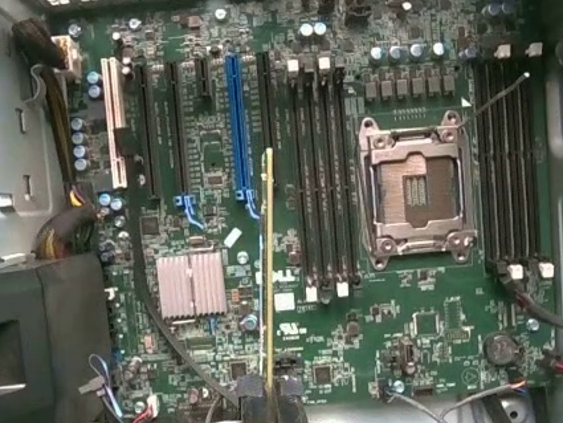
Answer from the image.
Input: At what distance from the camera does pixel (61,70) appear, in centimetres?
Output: Seen from the camera, pixel (61,70) lies at a depth of 32.6 centimetres.
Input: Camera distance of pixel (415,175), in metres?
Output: The z-distance from the camera to pixel (415,175) is 0.360 metres.
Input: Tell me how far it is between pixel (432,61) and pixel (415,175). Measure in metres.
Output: Between pixel (432,61) and pixel (415,175), the distance is 0.077 metres.
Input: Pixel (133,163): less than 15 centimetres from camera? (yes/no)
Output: No.
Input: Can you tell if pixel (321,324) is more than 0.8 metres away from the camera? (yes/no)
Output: No.
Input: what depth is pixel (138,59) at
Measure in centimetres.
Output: Relative to the camera, pixel (138,59) sits at a depth of 35.3 centimetres.
